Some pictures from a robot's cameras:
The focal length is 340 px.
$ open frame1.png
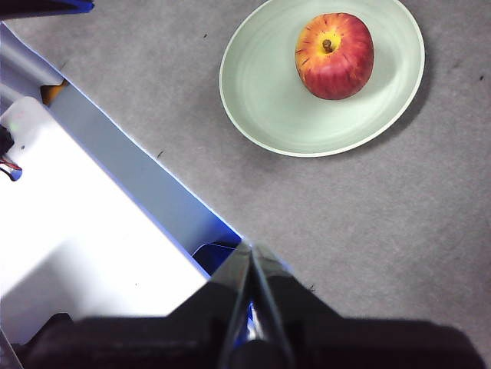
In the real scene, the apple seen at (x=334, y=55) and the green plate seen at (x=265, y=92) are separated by ten centimetres, point to point.
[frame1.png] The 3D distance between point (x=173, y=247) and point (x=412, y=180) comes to twenty-four centimetres.
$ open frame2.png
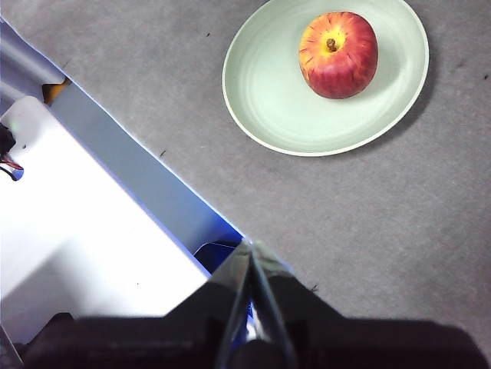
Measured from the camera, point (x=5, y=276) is forty-one centimetres away.
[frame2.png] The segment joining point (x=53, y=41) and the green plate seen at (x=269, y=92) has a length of thirty-five centimetres.
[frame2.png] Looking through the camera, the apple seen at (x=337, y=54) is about twenty-nine centimetres away.
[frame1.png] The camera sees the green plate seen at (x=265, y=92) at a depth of thirty-seven centimetres.
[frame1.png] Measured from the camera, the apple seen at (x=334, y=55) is twenty-nine centimetres away.
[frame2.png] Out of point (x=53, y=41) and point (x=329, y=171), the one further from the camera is point (x=53, y=41).
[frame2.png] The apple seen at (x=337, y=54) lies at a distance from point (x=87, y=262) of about thirty-three centimetres.
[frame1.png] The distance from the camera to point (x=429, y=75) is thirty-three centimetres.
